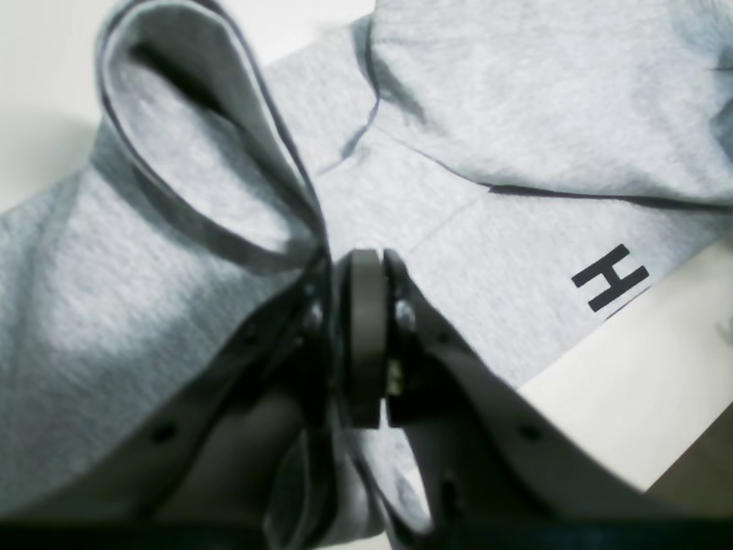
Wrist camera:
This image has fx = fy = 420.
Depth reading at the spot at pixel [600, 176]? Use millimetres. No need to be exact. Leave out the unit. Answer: 197
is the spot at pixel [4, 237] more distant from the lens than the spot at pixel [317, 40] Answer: Nope
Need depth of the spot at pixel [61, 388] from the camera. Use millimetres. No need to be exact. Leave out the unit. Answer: 128
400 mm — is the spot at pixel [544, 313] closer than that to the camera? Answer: Yep
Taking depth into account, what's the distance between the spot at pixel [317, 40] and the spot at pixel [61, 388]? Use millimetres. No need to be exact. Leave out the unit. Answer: 166
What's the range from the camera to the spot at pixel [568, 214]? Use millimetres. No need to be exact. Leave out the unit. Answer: 202
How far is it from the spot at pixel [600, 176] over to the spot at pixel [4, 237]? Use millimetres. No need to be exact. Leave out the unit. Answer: 250
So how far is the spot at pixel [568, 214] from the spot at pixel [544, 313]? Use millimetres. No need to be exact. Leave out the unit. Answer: 49
